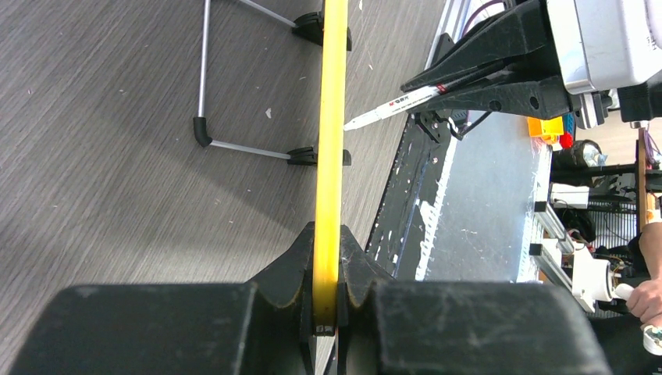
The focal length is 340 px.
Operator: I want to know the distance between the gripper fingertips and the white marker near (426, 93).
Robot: roughly 0.152m
